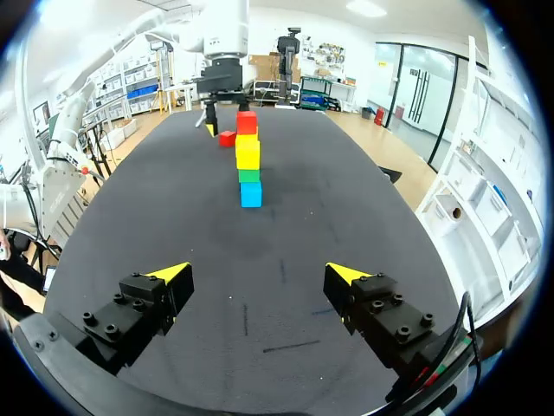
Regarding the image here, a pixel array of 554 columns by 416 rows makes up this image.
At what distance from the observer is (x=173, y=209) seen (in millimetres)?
263

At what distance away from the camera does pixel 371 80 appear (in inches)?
136.19

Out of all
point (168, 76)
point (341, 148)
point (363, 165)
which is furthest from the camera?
point (168, 76)

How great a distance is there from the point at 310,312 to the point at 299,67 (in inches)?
180.04

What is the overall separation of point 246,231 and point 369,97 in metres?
5.399

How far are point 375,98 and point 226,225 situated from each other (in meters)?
5.243

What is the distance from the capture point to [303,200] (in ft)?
0.962

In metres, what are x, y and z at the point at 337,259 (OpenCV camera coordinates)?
(0.092, 0.074, 0.214)

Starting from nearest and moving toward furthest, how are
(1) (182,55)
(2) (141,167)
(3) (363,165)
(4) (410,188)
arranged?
(2) (141,167), (3) (363,165), (4) (410,188), (1) (182,55)

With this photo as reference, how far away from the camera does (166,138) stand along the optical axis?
1.531 ft

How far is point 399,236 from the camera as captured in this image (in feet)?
0.789

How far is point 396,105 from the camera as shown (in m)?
3.095

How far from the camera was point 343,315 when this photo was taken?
0.075 meters

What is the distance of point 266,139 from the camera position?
45.9 cm

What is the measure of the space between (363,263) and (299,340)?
13.0 cm

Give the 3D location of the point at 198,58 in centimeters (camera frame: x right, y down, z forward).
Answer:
(-147.9, -316.9, 292.8)

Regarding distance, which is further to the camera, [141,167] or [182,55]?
[182,55]

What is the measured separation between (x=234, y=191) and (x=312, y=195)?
131 mm

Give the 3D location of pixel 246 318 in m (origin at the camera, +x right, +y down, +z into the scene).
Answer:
(-0.019, 0.118, 0.158)

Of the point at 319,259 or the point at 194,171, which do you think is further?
the point at 194,171

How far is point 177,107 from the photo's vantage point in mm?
3476

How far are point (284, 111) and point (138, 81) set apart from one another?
4.695 meters

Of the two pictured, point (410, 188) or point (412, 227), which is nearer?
point (412, 227)
